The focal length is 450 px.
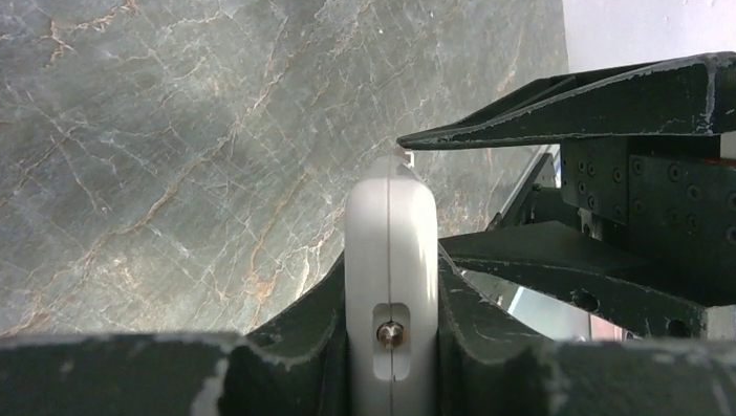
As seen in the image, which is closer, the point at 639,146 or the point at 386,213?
the point at 386,213

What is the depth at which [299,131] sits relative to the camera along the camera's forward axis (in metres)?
0.249

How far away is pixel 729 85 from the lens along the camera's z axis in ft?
0.367

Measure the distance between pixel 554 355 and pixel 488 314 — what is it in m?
0.054

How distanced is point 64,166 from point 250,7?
109 millimetres

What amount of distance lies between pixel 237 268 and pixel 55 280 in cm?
7.5

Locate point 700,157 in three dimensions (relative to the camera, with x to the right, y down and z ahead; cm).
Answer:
(10.6, -1.6, 13.6)

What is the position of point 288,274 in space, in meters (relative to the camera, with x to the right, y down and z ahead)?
(-0.042, 0.036, 0.251)

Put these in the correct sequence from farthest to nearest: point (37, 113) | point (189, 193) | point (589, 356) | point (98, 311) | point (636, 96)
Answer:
1. point (189, 193)
2. point (98, 311)
3. point (37, 113)
4. point (636, 96)
5. point (589, 356)

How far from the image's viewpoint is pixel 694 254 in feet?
0.454

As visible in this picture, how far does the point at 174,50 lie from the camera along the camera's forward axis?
19.1 cm

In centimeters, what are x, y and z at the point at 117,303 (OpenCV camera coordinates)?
(-9.6, 3.7, 18.3)

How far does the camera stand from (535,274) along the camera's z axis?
17.1 centimetres

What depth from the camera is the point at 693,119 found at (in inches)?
4.62

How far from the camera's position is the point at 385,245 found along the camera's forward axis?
0.085m

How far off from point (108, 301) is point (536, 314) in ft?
1.617

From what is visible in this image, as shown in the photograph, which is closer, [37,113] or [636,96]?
[636,96]

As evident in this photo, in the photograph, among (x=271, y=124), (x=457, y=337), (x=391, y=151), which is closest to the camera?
(x=457, y=337)

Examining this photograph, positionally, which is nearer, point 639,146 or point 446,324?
point 446,324

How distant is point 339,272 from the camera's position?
4.42 inches

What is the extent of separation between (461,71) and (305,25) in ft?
0.627

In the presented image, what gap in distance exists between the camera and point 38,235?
160mm

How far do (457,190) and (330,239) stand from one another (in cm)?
16.7
